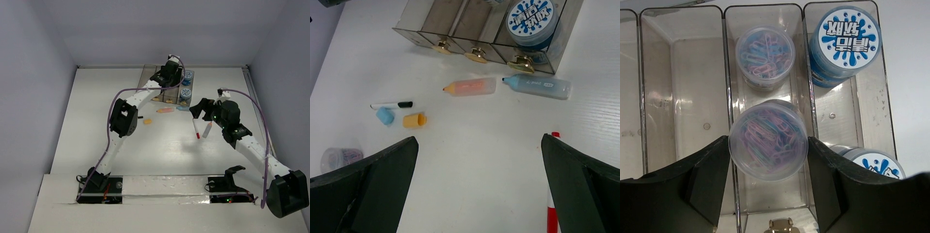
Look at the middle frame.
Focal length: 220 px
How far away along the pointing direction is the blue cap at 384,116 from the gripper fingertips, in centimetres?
19.5 centimetres
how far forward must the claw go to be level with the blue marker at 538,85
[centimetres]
14.3 centimetres
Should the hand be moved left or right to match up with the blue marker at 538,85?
right
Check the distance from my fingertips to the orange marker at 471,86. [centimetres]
22.0 centimetres
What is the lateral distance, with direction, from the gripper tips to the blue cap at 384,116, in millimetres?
200 millimetres left
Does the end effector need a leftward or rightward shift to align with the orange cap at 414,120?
left
